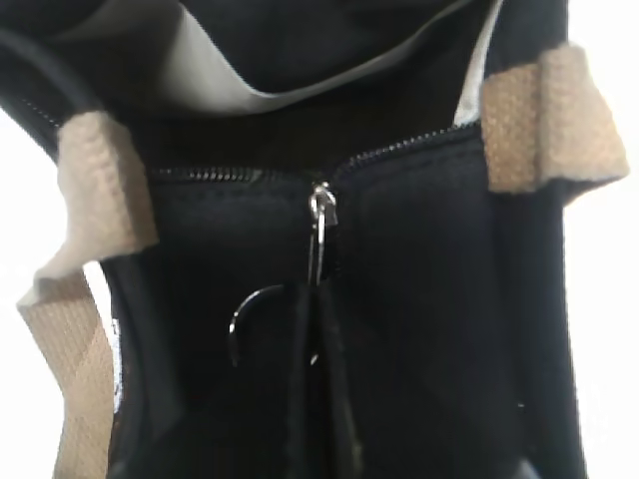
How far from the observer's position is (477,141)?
12.5cm

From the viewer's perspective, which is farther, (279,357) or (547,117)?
(547,117)

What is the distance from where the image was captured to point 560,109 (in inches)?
4.30

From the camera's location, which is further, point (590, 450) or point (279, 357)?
point (590, 450)

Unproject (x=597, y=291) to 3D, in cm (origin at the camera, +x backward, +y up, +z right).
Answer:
(-31.3, -4.5, 17.5)

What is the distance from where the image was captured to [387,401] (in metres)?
0.072

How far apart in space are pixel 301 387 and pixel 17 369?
0.258 m

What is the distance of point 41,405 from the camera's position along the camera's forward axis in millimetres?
267

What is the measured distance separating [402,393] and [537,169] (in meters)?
0.065

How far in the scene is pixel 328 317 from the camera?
0.099 meters

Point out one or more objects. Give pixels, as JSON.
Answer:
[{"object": "silver ring", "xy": [237, 318]}, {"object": "metal slider", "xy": [321, 200]}]

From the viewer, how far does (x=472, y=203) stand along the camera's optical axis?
0.125 metres

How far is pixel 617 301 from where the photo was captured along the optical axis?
1.032ft

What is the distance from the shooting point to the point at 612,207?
31.9cm

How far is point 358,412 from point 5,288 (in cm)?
26.2

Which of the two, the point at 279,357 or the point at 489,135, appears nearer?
the point at 279,357

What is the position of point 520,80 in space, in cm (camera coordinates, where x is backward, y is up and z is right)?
(-11.6, 3.3, 4.7)

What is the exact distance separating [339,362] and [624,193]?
309mm
